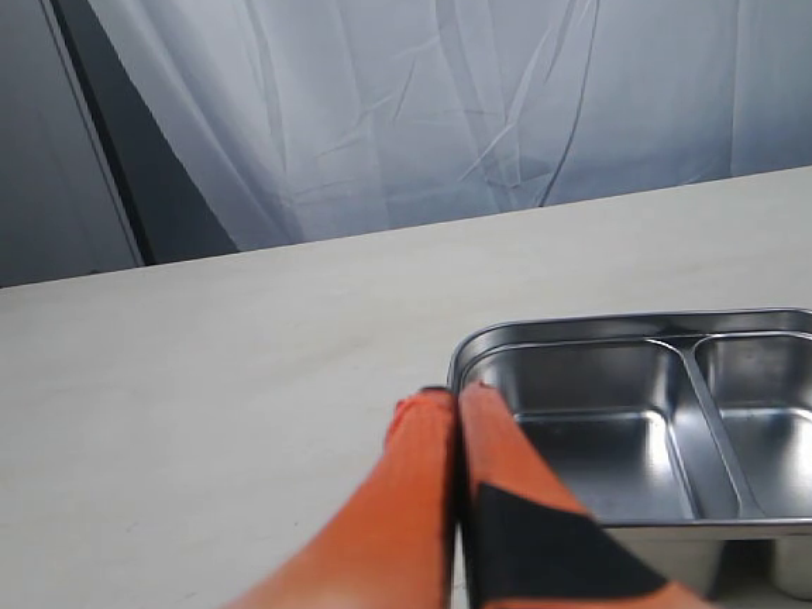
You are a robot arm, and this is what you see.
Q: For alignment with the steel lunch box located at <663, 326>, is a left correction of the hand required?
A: no
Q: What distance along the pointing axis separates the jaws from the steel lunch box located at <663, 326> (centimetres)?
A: 26.1 centimetres
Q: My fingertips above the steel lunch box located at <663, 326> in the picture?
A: no
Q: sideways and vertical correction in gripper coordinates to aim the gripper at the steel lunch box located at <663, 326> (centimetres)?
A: right 12.2 centimetres, then down 10.8 centimetres
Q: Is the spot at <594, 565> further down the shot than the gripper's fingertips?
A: yes
